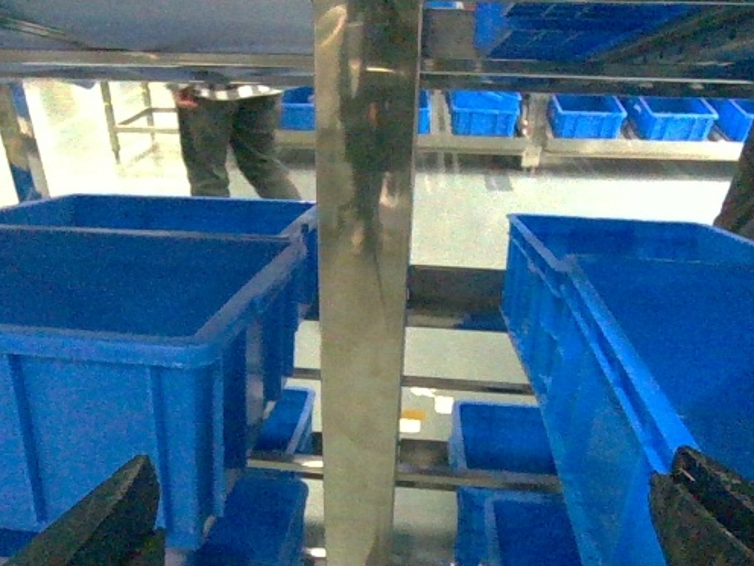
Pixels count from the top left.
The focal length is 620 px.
Q1. is the blue box at pixel x=37, y=358 more right than the gripper fingers
A1. No.

Q2. Please report the distance between the lens and the blue box at pixel x=37, y=358. Tell me briefly.
A2. Estimated at 40.2 cm.

